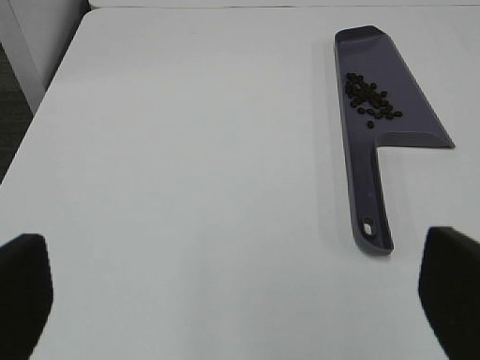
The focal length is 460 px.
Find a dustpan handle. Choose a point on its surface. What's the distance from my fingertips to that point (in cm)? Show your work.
Where the fingertips would meet: pixel (234, 262), depth ~ 12.1 cm
Dustpan handle: pixel (372, 213), depth ~ 41.9 cm
Ahead = object depth - fingertip depth = 41.9 - 12.1 = 29.8 cm
Right of the fingertips ~ 12.5 cm
Down from the fingertips ~ 3.4 cm
Total distance = sqrt(ahead**2 + right**2 + down**2) = sqrt(29.8**2 + 12.5**2 + 3.4**2) = 32.5 cm
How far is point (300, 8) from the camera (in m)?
0.646
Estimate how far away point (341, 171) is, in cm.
45.7
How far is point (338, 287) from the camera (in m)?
0.377
